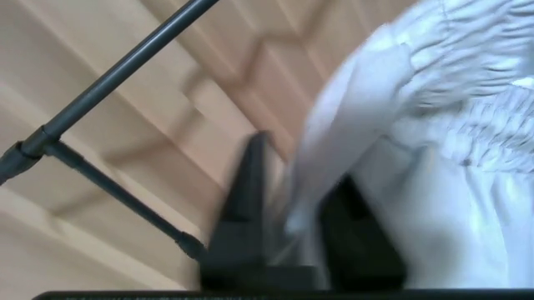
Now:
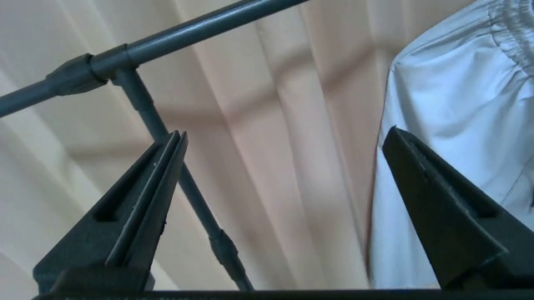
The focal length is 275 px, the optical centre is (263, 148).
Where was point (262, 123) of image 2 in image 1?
[200, 134]
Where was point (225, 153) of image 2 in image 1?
[181, 168]
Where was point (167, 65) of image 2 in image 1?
[99, 117]
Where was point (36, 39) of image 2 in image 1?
out of view
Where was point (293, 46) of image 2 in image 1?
[188, 69]
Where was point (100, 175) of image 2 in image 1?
[86, 221]
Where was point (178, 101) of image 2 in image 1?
[120, 142]
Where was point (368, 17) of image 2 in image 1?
[247, 19]
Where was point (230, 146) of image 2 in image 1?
[183, 160]
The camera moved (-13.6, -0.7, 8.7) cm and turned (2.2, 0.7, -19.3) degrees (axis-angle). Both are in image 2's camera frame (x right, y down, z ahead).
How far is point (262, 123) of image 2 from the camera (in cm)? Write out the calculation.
In image 1: (200, 134)
Lens distortion: small
Without the rotation = (200, 134) rotated by (-2.2, -0.7, 19.3) degrees = (203, 124)
Parallax in x = 203 − 262 = -59 px
Pixels from centre = 203 − 263 = -60 px
Depth = (focal length × move right − pixels from centre × move ahead) ÷ parallax = (275 × (-13.6) − (-60) × 8.7) ÷ (-59) = (-3740 − (-522)) ÷ (-59) = -3218 ÷ (-59) = 54.5 cm
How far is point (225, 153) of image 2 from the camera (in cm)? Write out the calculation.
In image 1: (181, 168)
Lens distortion: small
Without the rotation = (181, 168) rotated by (-2.2, -0.7, 19.3) degrees = (173, 150)
Parallax in x = 173 − 225 = -52 px
Pixels from centre = 173 − 263 = -90 px
Depth = (focal length × move right − pixels from centre × move ahead) ÷ parallax = (275 × (-13.6) − (-90) × 8.7) ÷ (-52) = (-3740 − (-783)) ÷ (-52) = -2957 ÷ (-52) = 56.9 cm
